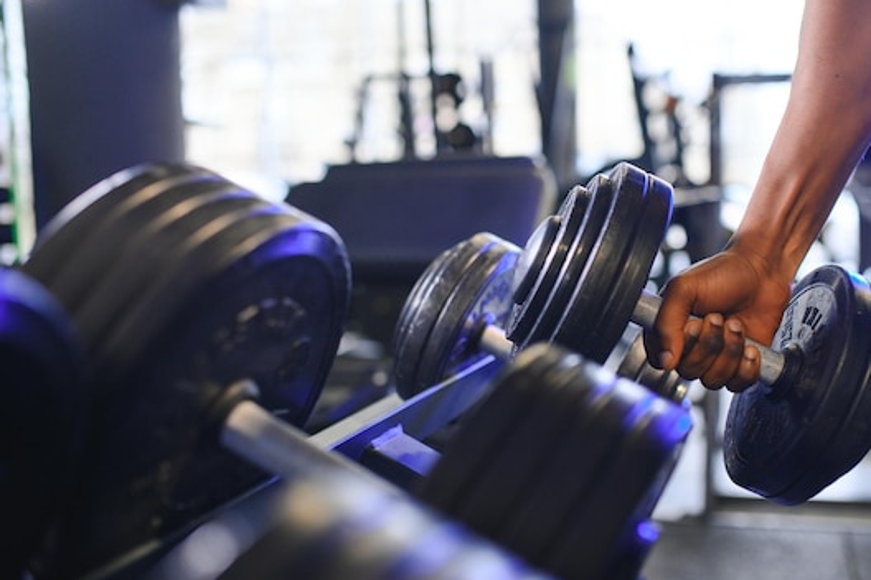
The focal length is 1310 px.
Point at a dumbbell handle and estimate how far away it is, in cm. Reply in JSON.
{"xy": [766, 353], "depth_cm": 94.4}
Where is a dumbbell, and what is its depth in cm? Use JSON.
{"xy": [178, 343], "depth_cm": 72.6}
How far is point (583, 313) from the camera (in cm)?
87.0
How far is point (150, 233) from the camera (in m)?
0.729
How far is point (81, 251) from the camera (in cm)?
72.7
